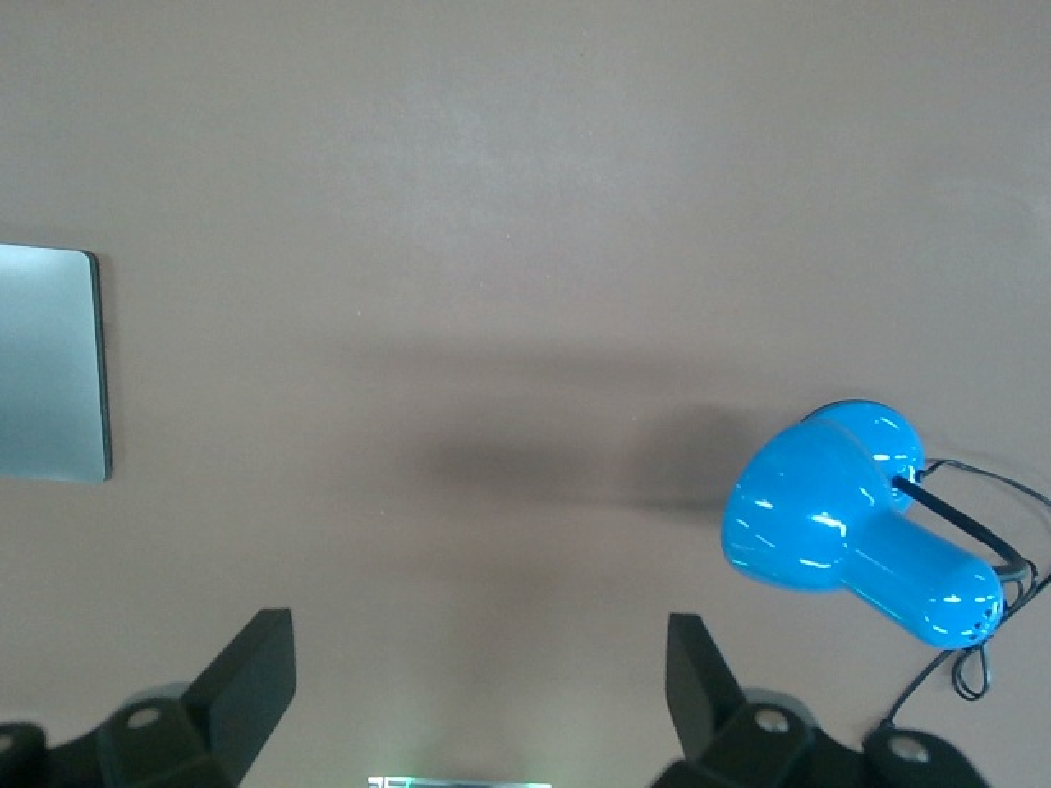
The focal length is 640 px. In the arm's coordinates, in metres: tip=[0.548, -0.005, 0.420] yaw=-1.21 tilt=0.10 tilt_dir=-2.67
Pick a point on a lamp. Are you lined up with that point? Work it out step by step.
Lamp: at (815, 521)
Going straight down, the gripper lands at: (507, 364)
Gap right in the picture ≈ 0.178 m
Gap up in the picture ≈ -0.057 m
Picture right, in the arm's axes = (cos(yaw), sin(yaw)) = (cos(-1.21), sin(-1.21)) = (0.353, -0.936)
Picture up, in the arm's axes = (-sin(yaw), cos(yaw)) = (0.936, 0.353)
Move = gap right × picture right + gap up × picture up = 0.178 × (0.353, -0.936) + (-0.057) × (0.936, 0.353) = (0.009, -0.187) m
Goal = tip + move = (0.548, -0.005) + (0.009, -0.187) = (0.557, -0.192) m
Distance to move = √(0.009² + (-0.187)²) = 0.187 m
Lined up (within 0.02 m)? 0.187 ≥ 0.02, so no
